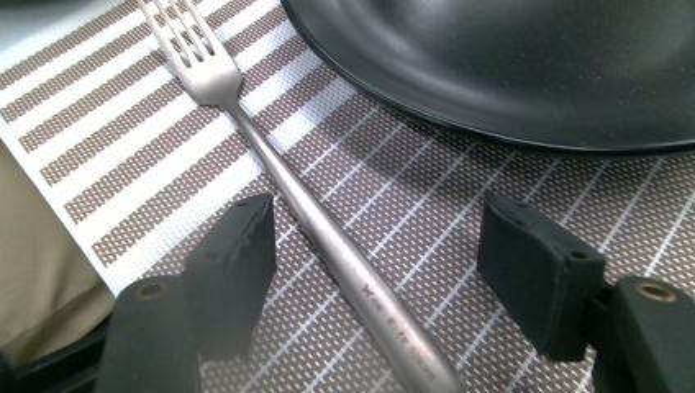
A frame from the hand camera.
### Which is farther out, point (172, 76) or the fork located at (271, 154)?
Point (172, 76)

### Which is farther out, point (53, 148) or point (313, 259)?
Point (53, 148)

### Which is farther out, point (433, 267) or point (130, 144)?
Point (130, 144)

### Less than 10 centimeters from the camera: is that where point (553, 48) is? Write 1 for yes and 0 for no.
0

